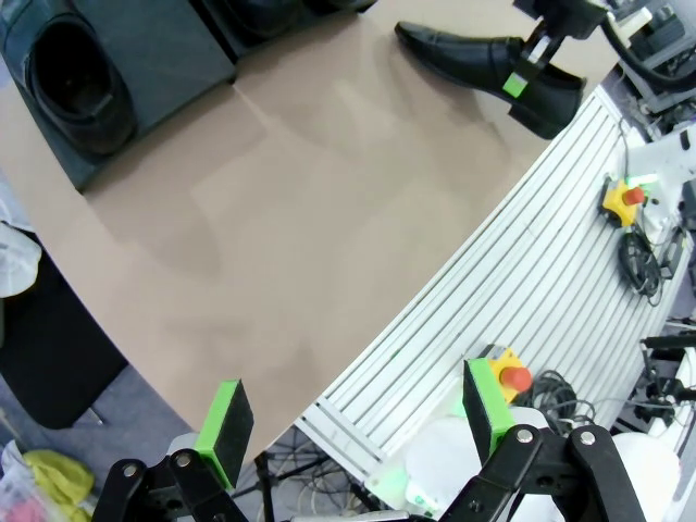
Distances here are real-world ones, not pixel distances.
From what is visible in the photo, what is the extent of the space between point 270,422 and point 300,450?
90.1 cm

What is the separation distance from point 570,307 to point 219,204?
67.4cm

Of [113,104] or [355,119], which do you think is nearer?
[113,104]

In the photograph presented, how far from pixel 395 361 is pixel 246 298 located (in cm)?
28.5

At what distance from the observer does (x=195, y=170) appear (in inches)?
16.45

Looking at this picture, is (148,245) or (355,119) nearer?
(148,245)

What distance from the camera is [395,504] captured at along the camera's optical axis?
559 mm

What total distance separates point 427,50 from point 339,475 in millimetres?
1312

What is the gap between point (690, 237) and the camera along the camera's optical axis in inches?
33.37

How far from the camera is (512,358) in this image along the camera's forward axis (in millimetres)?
596

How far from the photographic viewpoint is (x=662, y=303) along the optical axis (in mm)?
797

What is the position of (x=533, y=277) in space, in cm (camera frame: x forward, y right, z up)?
(69.0, 34.0, -1.8)

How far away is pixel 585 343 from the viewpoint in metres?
0.714

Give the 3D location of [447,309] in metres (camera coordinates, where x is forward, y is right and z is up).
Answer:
(0.638, 0.157, -0.068)

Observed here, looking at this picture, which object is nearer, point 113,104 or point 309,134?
point 113,104

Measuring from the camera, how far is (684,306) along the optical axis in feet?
6.593

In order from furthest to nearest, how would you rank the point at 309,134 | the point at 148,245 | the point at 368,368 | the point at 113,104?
1. the point at 368,368
2. the point at 309,134
3. the point at 148,245
4. the point at 113,104

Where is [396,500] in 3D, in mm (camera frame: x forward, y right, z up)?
(560, 71, -377)

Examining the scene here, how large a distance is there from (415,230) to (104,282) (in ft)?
1.230

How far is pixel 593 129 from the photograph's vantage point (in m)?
0.785

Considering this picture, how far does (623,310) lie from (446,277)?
491 mm

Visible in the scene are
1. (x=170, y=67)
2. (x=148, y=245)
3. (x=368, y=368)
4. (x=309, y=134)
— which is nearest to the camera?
(x=170, y=67)

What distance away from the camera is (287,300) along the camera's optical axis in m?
0.434
